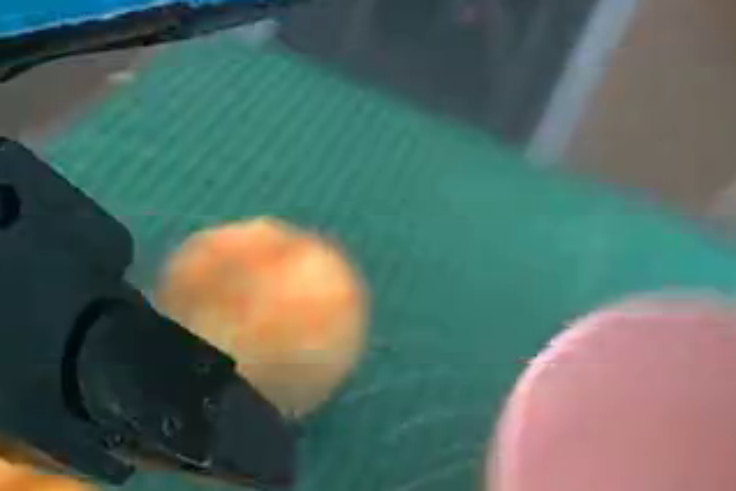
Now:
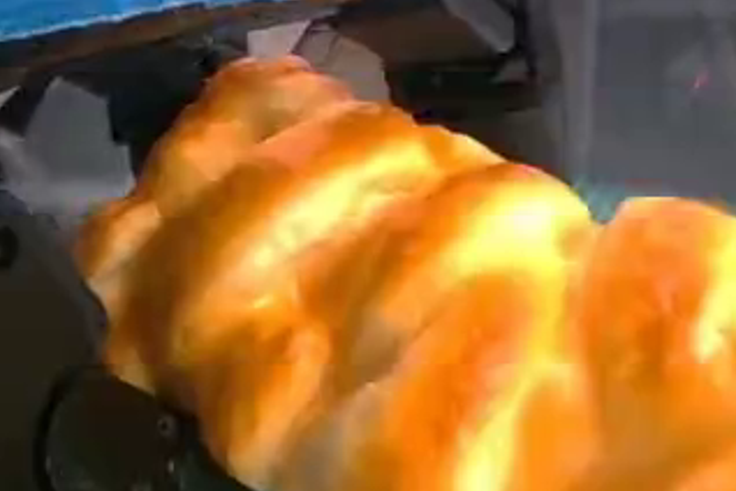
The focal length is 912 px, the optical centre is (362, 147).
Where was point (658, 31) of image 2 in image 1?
out of view
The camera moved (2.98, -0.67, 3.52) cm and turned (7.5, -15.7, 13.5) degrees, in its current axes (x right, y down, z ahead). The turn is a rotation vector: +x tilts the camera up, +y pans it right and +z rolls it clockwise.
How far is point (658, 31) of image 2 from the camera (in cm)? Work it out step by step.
Same point in image 1: out of view, so can't triangulate
Depth by eye ≈ 146.4 cm
